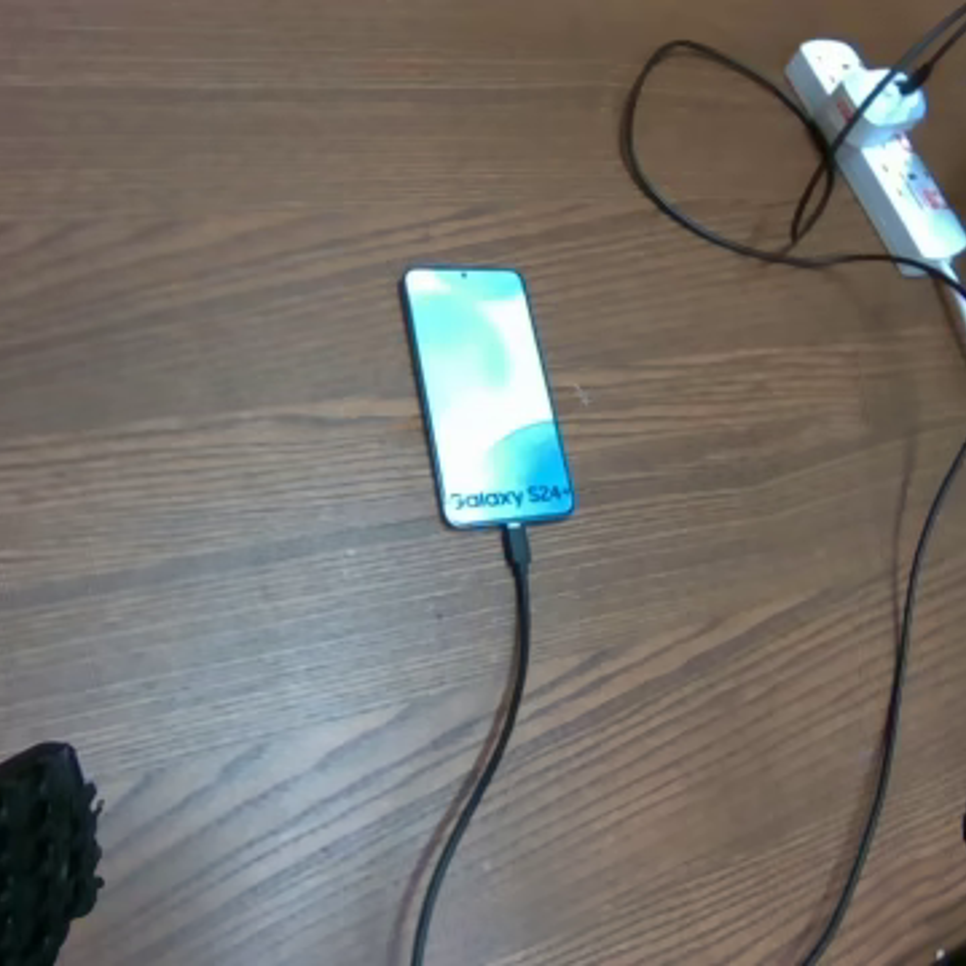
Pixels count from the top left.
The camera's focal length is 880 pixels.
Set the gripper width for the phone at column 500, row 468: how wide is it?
2.9 inches
